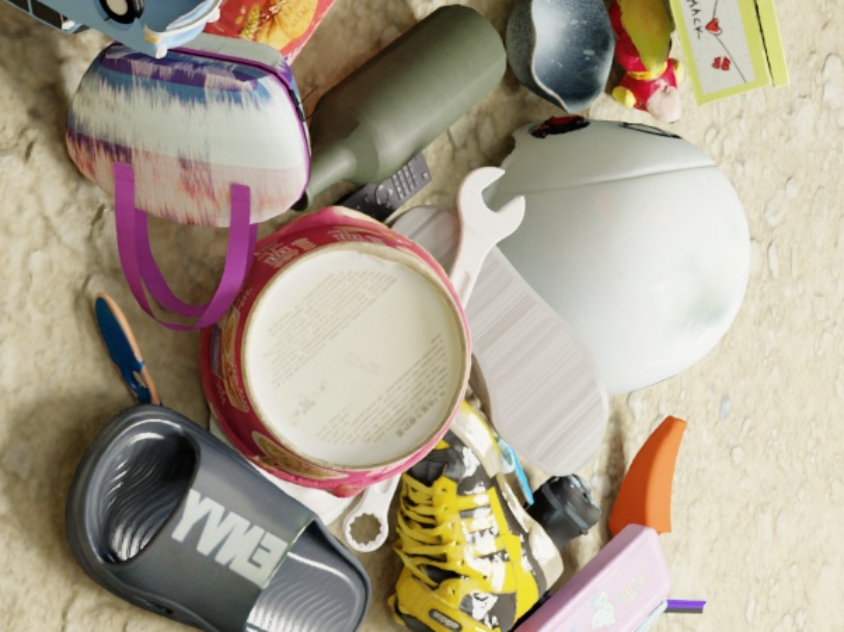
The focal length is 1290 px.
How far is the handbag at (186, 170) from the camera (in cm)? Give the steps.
Edge pixels: (200, 36), (198, 328)
True size across the view ≈ 16.7 cm
Size in pixels = sqrt((200 - 198)^2 + (328 - 36)^2) = 292 px
Depth = focal length * true size / size in pixels = 1290 * 16.7 / 292 = 73.8 cm
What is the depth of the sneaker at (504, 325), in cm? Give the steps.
Edge pixels: (445, 207), (579, 472)
True size across the view ≈ 21.6 cm
Size in pixels = sqrt((579 - 445)^2 + (472 - 207)^2) = 297 px
Depth = focal length * true size / size in pixels = 1290 * 21.6 / 297 = 93.8 cm
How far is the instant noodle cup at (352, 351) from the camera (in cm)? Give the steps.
Edge pixels: (411, 241), (269, 473)
True size across the view ≈ 16.9 cm
Size in pixels = sqrt((411 - 269)^2 + (473 - 241)^2) = 272 px
Depth = focal length * true size / size in pixels = 1290 * 16.9 / 272 = 80.2 cm
